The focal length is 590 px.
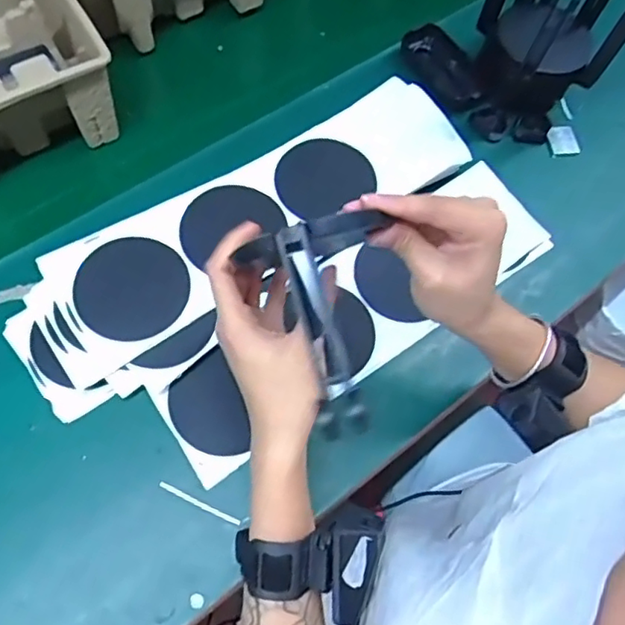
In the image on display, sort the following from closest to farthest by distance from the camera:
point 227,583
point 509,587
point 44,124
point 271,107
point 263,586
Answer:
point 509,587
point 263,586
point 227,583
point 44,124
point 271,107

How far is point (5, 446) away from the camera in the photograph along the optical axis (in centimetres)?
47.1

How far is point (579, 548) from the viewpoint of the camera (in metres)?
0.279

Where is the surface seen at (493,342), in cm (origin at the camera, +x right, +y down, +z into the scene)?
(12.2, 2.0, 40.2)

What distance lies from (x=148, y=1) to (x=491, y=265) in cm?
48.0

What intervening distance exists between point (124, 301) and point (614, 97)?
0.578m

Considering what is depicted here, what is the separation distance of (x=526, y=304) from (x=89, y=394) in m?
0.390

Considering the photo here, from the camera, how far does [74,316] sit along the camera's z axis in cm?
48.2

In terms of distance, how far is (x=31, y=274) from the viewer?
51.5cm

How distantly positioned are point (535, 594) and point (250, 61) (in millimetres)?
639

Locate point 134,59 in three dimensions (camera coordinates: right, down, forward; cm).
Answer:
(-19.7, -28.0, 64.2)

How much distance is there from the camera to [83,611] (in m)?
0.426

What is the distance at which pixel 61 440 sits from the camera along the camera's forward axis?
18.64 inches

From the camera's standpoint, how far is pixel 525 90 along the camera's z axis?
620 millimetres

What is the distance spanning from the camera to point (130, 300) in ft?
1.613

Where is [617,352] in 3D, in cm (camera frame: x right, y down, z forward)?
(42.1, 5.4, 82.5)

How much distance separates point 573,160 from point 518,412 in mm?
346

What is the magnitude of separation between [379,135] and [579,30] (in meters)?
0.240

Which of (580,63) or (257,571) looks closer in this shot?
(257,571)

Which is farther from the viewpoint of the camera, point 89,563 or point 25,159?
point 25,159

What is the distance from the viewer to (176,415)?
48.1cm

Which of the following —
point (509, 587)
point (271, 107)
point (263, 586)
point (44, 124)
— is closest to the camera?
point (509, 587)

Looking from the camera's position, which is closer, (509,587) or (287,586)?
(509,587)
